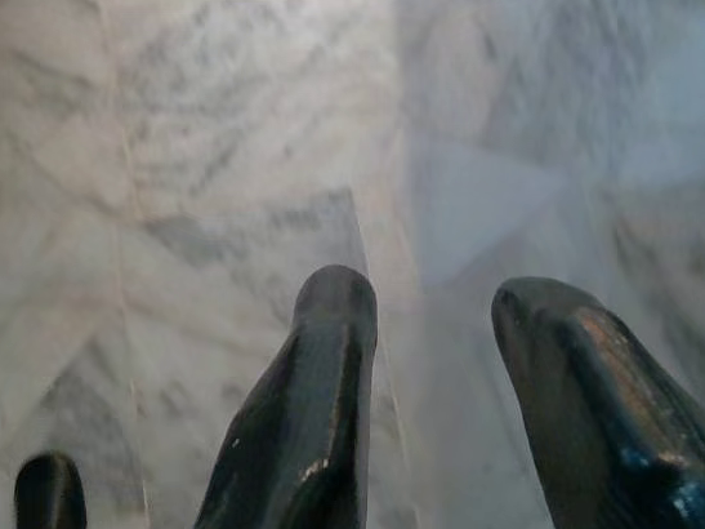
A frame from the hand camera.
* **camera depth of the point at (200, 329):** 0.657 m
* **the point at (96, 425) depth (from camera):** 0.638 m
* **the point at (576, 218) to the point at (697, 127) dist:** 0.269 m
* **depth of the point at (266, 71):** 0.718 m
* **depth of the point at (576, 218):** 0.693 m
